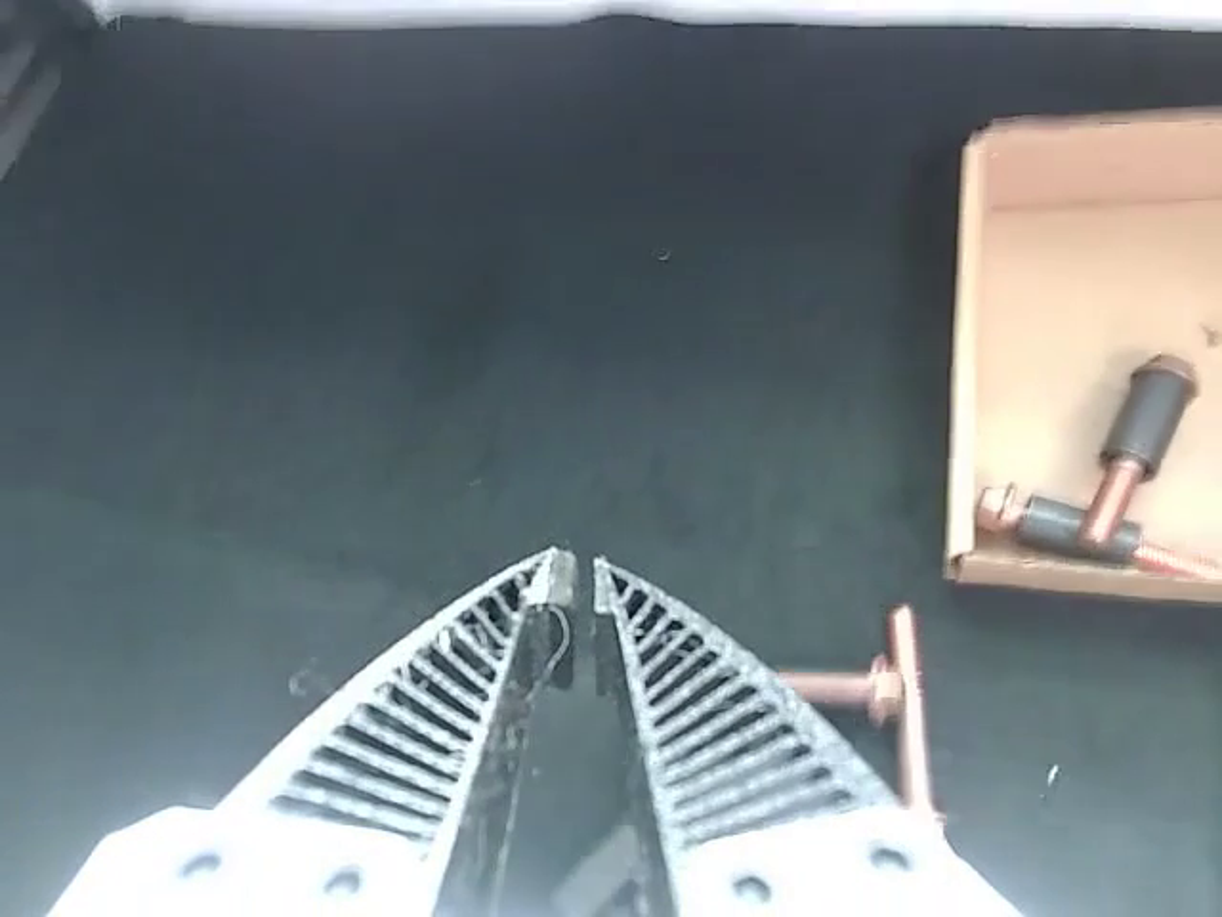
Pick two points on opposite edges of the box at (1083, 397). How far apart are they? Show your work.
True size ≈ 15.7 cm
Opposite edges: (1083, 117), (1083, 591)
Size in the image = 591 - 117 = 474 px
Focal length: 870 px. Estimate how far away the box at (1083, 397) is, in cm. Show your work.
Depth = focal length × true size / size in the image = 870 × 15.7 / 474 = 28.8 cm
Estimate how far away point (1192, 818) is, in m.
0.261
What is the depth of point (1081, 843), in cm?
27.0
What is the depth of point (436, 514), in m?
0.375
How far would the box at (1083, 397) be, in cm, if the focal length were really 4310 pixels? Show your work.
Depth = focal length × true size / size in the image = 4310 × 15.7 / 474 = 142.8 cm
